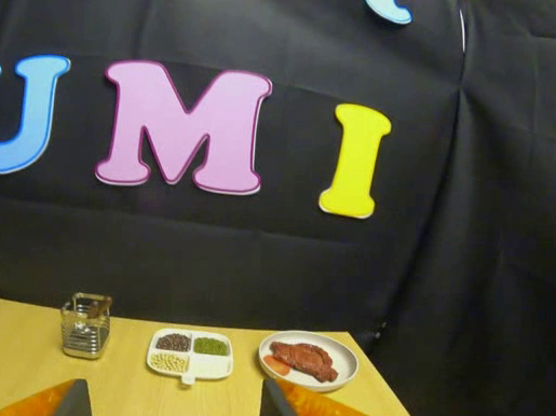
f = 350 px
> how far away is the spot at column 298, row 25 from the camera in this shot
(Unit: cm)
77.0 cm, roughly.
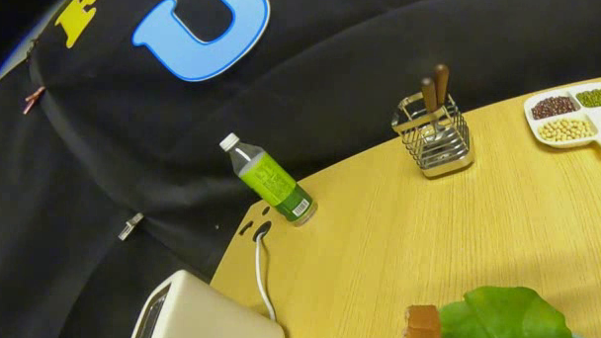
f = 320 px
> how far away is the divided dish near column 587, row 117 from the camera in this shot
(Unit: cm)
28.1 cm, roughly.
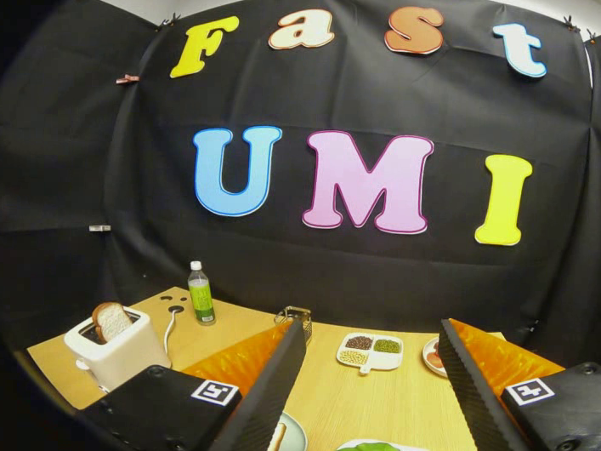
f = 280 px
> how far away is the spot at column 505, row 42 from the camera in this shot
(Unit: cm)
54.4 cm, roughly.
